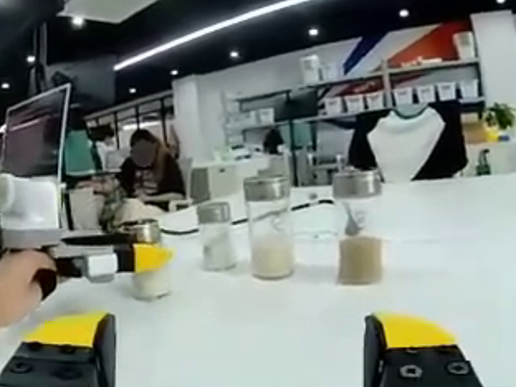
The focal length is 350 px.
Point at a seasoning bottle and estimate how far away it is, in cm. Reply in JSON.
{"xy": [267, 194], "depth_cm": 39.8}
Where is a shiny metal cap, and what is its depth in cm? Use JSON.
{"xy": [351, 182], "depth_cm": 34.7}
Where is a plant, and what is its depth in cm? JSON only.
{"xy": [501, 113], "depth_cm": 242.6}
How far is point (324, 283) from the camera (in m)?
0.368
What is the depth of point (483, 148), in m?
2.162
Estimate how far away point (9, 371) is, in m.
0.063
